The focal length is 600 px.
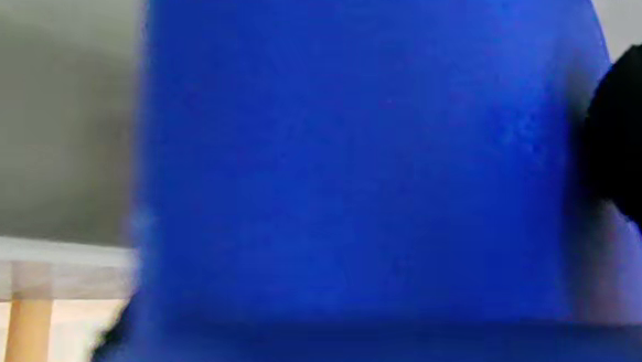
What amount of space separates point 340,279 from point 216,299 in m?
0.01

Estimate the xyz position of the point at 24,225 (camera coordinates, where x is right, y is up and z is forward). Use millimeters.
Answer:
(-57, -9, 132)

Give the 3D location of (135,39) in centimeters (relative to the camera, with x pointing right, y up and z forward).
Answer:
(-3.7, 3.0, 13.3)

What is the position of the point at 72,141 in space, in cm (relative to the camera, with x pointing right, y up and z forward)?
(-5.1, 0.8, 13.8)

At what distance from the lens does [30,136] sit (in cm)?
13.3

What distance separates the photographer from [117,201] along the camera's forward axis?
146 millimetres

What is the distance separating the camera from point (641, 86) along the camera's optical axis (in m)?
0.08

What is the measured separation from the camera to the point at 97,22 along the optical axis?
127 mm

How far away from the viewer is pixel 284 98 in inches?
2.17

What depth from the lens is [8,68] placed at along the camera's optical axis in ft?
0.42

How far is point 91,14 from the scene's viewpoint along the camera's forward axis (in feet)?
0.41

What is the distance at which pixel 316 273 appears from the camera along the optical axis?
5.4 cm

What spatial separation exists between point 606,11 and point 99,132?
0.12 metres

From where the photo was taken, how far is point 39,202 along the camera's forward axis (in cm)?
13.4
